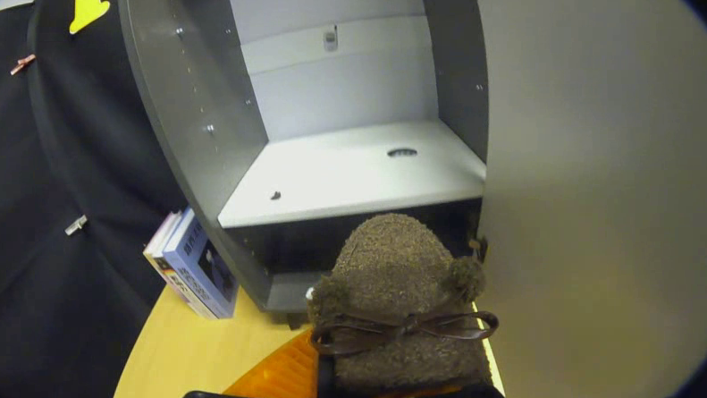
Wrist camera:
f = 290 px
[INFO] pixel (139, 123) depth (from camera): 57.3 cm
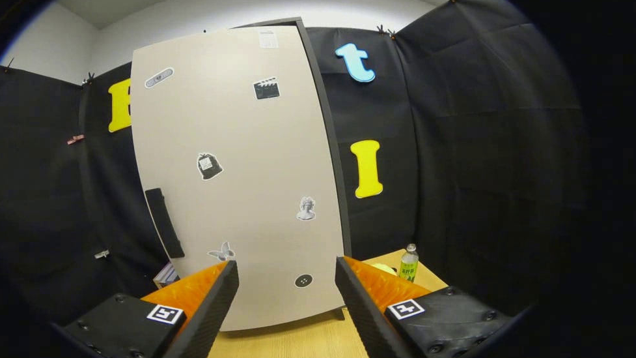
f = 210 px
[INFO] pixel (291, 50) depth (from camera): 32.2 cm
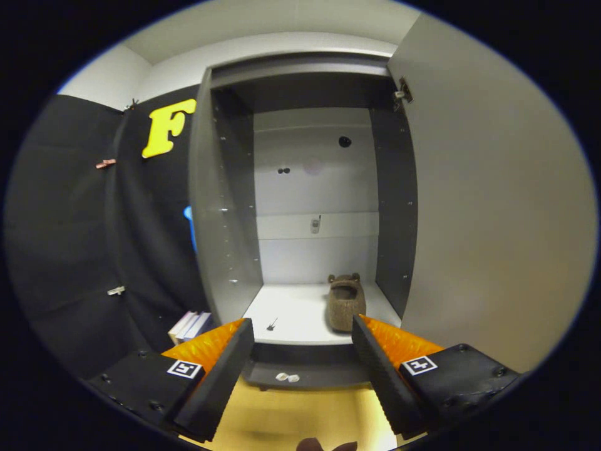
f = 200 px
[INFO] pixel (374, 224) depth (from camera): 55.3 cm
